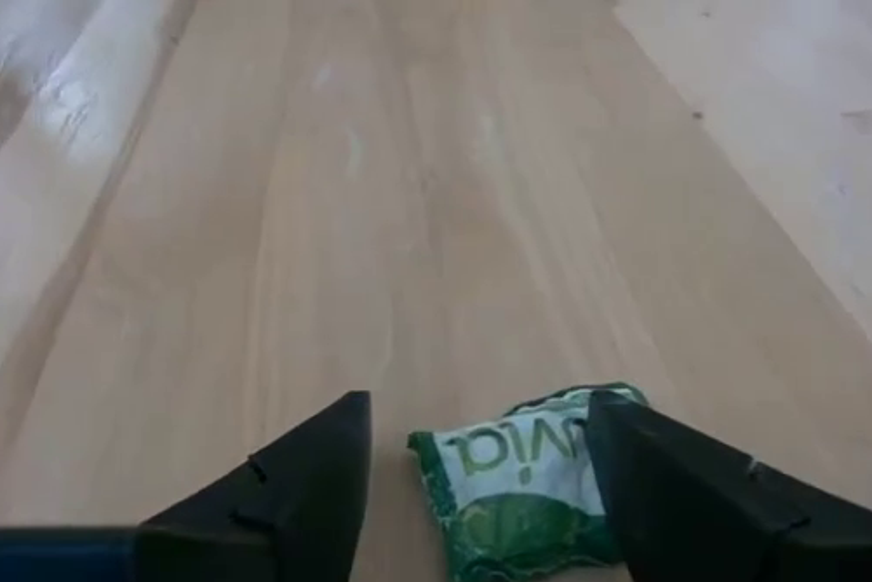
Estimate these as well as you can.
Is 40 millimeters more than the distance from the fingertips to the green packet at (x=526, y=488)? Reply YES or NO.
YES.

